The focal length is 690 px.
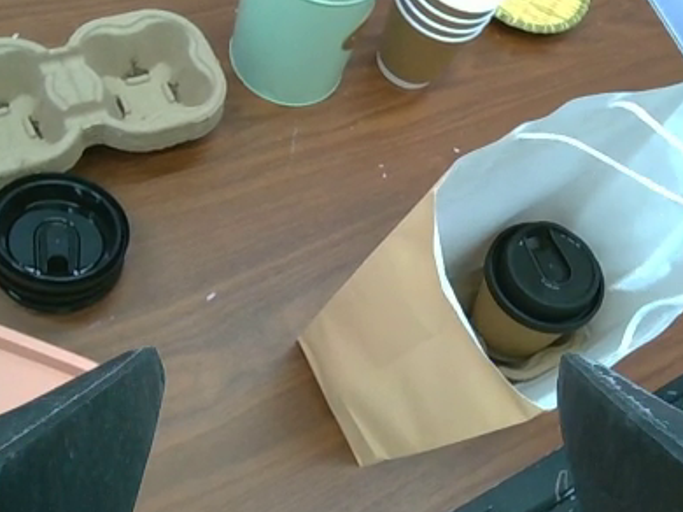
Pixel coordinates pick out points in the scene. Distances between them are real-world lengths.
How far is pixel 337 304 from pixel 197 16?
0.343 meters

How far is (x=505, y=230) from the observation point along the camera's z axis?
49.6 centimetres

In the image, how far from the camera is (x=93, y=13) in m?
0.608

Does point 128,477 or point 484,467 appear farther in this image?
point 484,467

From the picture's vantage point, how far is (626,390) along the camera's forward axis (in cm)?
11.4

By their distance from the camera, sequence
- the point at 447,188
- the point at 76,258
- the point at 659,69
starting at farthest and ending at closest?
the point at 659,69 → the point at 76,258 → the point at 447,188

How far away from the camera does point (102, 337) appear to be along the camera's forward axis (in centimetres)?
50.9

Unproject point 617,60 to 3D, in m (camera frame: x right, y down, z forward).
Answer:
(0.322, -0.228, 0.770)

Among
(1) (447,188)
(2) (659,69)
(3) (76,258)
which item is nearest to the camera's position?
(1) (447,188)

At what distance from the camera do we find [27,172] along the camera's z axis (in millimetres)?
478

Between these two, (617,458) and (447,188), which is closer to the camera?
(617,458)

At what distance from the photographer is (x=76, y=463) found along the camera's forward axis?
0.112 metres

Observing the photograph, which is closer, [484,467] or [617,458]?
[617,458]

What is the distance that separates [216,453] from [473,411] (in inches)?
9.45

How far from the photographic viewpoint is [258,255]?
22.21 inches

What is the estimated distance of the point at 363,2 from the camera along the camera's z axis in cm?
51.9

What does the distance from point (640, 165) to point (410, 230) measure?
0.208m

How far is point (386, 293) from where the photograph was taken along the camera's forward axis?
378 millimetres

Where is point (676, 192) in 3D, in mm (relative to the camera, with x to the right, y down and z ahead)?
(217, -41, 423)

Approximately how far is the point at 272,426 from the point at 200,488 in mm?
66

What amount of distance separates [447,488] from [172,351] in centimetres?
23.7

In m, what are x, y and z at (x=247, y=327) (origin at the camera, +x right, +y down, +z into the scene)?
(-0.072, 0.055, 0.540)

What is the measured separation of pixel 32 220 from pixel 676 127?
0.429 m
